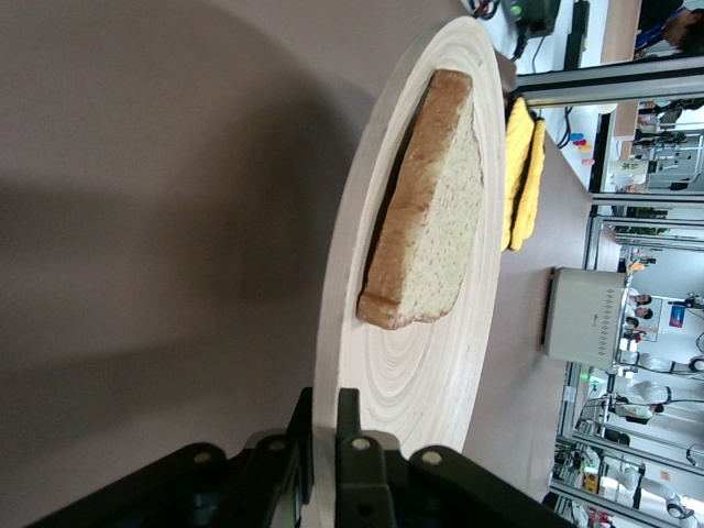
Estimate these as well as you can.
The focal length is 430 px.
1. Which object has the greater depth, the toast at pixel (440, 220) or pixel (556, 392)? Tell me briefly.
Pixel (556, 392) lies farther out.
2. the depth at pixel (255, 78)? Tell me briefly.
Around 24.5 cm.
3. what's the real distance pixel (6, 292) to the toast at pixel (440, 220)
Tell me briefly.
I get 18.1 cm.
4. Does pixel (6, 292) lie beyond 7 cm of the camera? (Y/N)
Y
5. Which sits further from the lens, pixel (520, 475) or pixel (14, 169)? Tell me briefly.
That would be pixel (520, 475).
